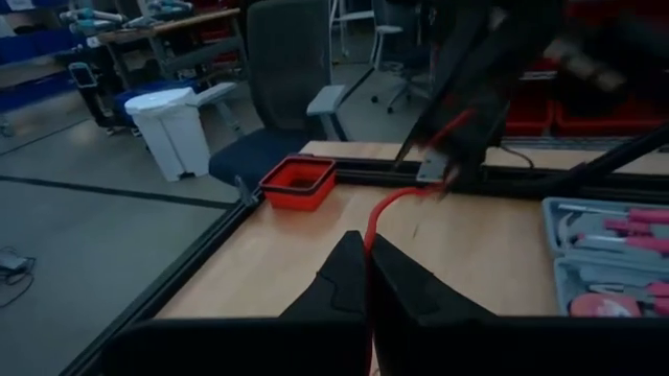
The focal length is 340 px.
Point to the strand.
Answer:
[389, 201]

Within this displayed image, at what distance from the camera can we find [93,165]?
119.77 inches

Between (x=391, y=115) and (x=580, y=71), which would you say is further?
(x=391, y=115)

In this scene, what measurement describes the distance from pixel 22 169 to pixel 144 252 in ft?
7.911

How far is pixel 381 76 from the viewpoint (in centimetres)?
402.9

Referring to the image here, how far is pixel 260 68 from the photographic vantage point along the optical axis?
1592 millimetres

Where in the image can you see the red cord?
[368, 232]

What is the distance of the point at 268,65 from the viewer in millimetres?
1572

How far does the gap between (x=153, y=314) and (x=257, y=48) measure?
1385 mm

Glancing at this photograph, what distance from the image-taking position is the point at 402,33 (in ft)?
9.099

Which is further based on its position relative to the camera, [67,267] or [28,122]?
[28,122]

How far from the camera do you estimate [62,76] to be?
14.050 feet

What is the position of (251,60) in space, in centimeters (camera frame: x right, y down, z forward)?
(-40.3, -62.0, 159.5)

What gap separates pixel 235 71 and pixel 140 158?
1515 millimetres

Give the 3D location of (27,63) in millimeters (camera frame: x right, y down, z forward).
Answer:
(-3702, -1533, 4019)

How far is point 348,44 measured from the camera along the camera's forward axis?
15.841 ft

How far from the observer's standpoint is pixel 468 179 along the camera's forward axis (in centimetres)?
57.1

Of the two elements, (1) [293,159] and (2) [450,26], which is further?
(1) [293,159]

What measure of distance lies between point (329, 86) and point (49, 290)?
5.690 feet
